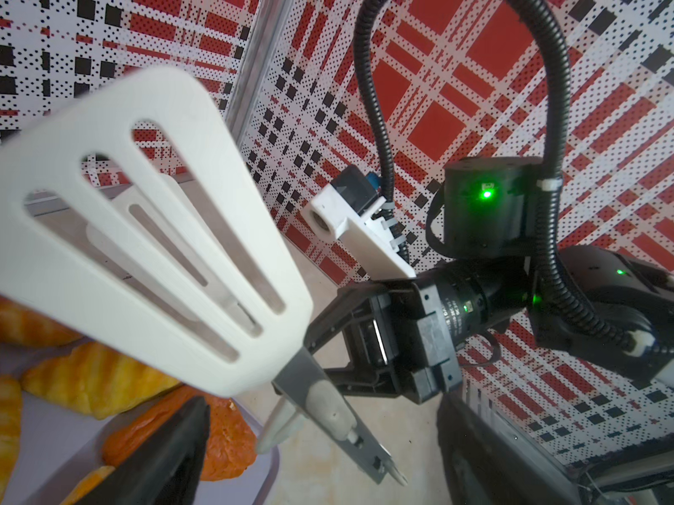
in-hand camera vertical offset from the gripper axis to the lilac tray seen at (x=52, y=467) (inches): down by 7.3
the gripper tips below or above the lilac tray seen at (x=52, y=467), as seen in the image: above
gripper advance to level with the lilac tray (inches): 3.3
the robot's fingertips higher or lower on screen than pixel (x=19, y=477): higher
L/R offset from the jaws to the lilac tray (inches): left by 9.4
